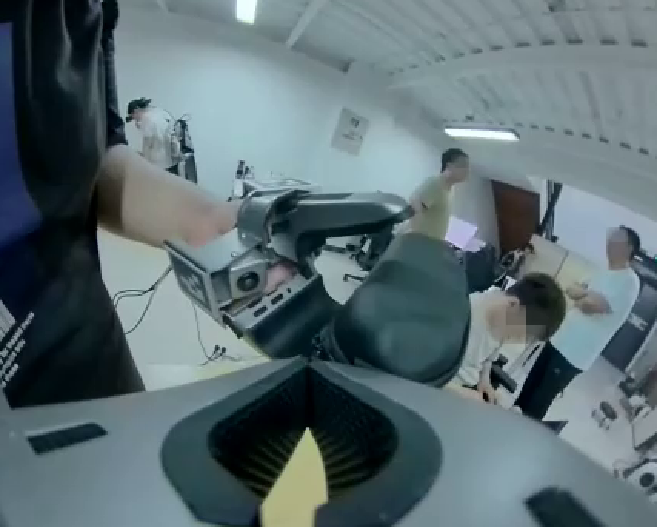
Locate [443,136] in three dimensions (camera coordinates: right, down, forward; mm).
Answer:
(2205, -2336, 3801)

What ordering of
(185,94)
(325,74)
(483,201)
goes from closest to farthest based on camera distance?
1. (185,94)
2. (325,74)
3. (483,201)

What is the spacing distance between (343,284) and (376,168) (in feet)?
6.48

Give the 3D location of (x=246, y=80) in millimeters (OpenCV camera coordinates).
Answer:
(-1050, -2427, 2453)

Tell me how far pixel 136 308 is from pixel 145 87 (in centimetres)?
284.1

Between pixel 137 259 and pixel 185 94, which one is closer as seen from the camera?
pixel 137 259

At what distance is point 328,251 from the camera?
155.02 inches

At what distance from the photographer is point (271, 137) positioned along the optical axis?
2.90m

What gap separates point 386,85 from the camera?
9.762ft

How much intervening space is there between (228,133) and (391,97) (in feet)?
8.44

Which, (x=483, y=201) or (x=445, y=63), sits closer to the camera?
(x=445, y=63)

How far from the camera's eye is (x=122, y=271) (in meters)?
1.73

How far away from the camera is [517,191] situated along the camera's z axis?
4.54m

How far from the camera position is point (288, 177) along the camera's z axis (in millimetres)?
3208

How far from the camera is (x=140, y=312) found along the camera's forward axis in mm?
1486

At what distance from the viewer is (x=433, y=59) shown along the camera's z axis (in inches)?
81.55

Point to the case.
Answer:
(405, 312)

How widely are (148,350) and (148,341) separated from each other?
81 millimetres
